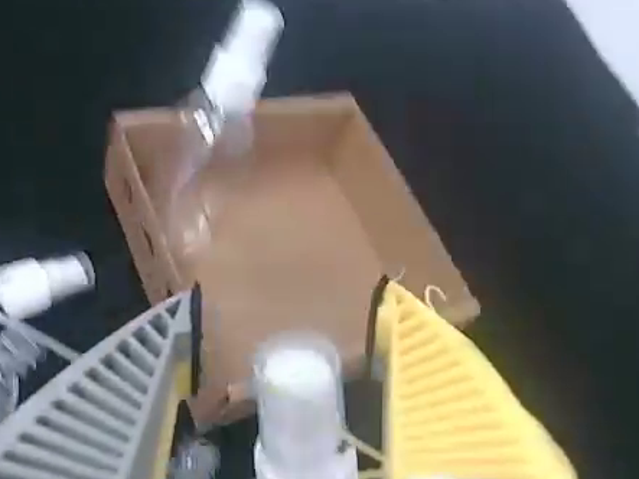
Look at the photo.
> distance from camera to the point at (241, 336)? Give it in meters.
0.365 m
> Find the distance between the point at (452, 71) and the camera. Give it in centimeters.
60.9 cm
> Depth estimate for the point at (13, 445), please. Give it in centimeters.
8.5 cm
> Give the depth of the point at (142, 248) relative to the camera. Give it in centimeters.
35.1 cm
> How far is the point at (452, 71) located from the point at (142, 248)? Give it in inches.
14.8 in
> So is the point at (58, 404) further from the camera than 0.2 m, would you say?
no
